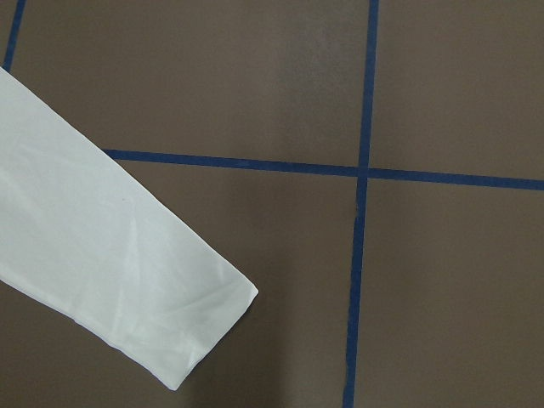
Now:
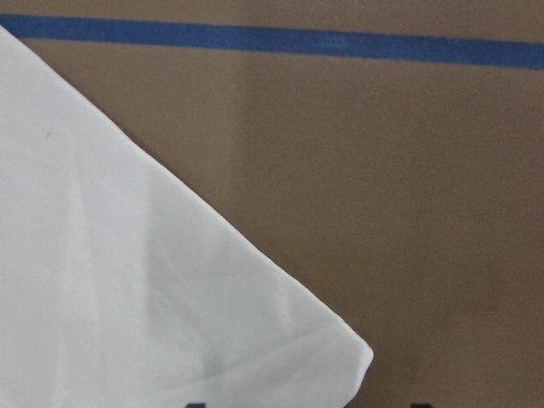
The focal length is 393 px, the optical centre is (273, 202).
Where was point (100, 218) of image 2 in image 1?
[143, 234]
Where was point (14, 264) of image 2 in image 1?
[102, 255]
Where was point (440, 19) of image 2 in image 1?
[284, 155]
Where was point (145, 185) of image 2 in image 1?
[164, 220]
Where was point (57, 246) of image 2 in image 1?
[123, 246]
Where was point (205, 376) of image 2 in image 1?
[185, 304]
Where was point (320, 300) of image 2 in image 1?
[236, 269]
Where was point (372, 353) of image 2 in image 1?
[257, 290]
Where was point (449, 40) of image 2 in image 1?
[287, 163]
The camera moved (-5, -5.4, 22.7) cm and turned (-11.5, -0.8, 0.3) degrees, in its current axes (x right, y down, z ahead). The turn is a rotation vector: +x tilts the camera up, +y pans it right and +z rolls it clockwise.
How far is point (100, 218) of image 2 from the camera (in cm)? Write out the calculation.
Same point in image 1: (143, 234)
Lens distortion: small
With the camera's turn undone = (143, 234) rotated by (11.5, 0.8, -0.3) degrees = (149, 156)
Shift in y = 156 - 218 = -62 px
Pixels from centre = 156 - 202 = -46 px
Depth = (focal length * move down - pixels from centre * move ahead) / shift = (393 * (-5.4) - (-46) * 22.7) / (-62) = (-2122.2 - (-1044.2)) / (-62) = -1078 / (-62) = 17.4 cm
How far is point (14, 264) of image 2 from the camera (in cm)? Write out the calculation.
Same point in image 1: (102, 255)
Lens distortion: small
With the camera's turn undone = (102, 255) rotated by (11.5, 0.8, -0.3) degrees = (110, 177)
Shift in x = 110 - 14 = 96 px
Pixels from centre = 110 - 273 = -163 px
Depth = (focal length * move right - pixels from centre * move ahead) / shift = (393 * (-5) - (-163) * 22.7) / 96 = (-1965 - (-3700.1)) / 96 = 1735.1 / 96 = 18.1 cm
